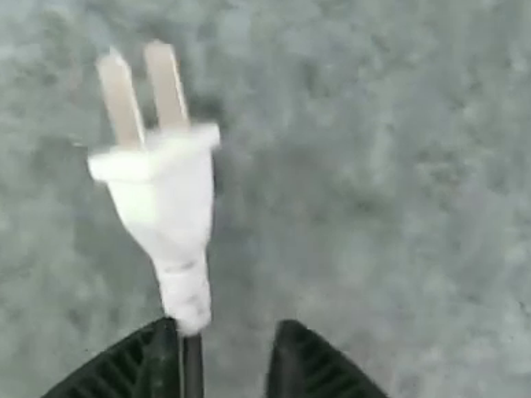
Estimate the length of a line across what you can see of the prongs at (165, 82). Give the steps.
Physical size: about 1.7 cm
Endpoints: (156, 40), (175, 127)
Size in pixels = sqrt((175 - 156)^2 + (127 - 40)^2) = 89 px
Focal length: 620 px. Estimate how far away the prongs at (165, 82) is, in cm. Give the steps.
Depth = focal length * physical size / size in pixels = 620 * 1.7 / 89 = 11.8 cm
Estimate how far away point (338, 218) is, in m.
0.129
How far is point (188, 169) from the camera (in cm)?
10.7
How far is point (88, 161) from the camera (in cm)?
11.9
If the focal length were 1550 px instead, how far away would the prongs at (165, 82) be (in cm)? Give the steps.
Depth = focal length * physical size / size in pixels = 1550 * 1.7 / 89 = 29.6 cm
